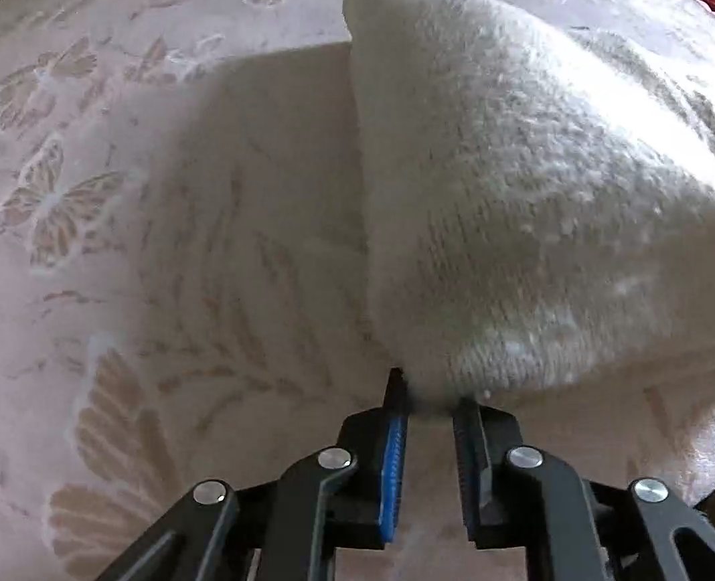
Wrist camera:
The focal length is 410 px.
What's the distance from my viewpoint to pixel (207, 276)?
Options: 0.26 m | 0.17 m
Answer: 0.17 m
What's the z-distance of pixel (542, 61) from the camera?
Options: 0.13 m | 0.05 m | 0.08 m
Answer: 0.13 m
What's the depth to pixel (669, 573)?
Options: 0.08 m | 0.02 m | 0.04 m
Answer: 0.04 m
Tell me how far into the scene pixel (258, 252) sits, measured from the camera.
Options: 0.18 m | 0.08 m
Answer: 0.18 m
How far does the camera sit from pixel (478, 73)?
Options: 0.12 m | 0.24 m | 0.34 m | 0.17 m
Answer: 0.12 m
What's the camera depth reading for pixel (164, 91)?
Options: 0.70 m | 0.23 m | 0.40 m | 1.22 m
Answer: 0.23 m
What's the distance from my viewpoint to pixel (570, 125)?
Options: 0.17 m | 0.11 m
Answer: 0.11 m
